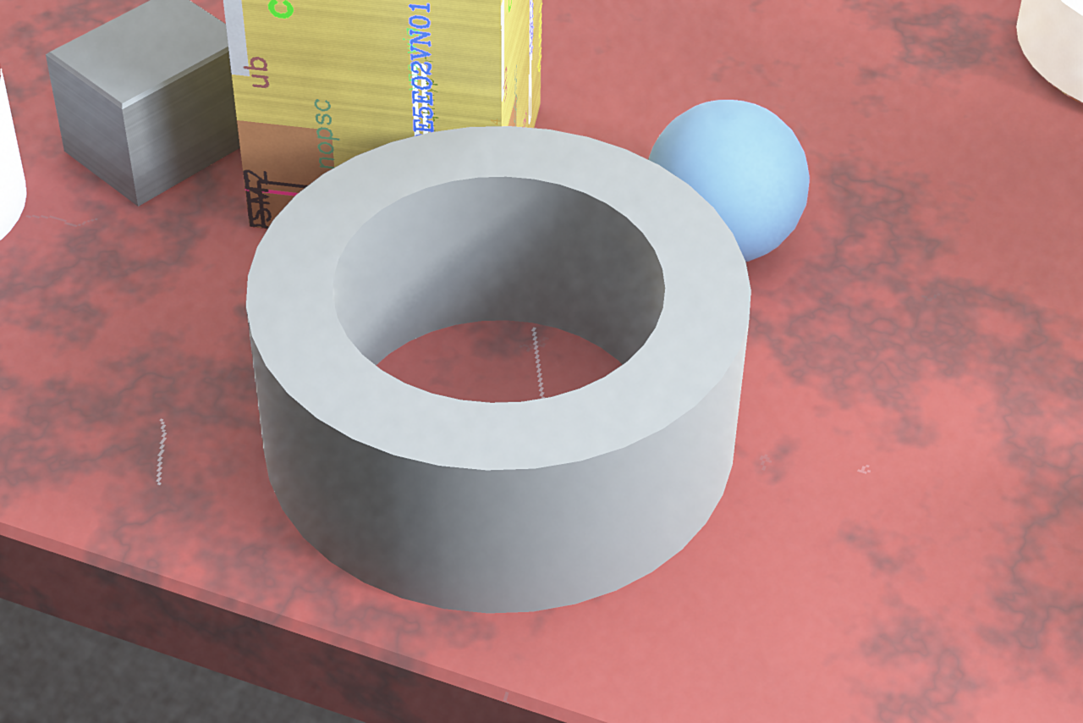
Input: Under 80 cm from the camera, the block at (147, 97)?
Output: yep
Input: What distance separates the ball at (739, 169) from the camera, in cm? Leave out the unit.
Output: 51.9
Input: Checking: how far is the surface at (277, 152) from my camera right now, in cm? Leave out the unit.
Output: 53.7
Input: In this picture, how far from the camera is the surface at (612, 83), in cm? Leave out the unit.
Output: 60.5
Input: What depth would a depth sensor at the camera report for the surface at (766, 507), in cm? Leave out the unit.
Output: 48.9
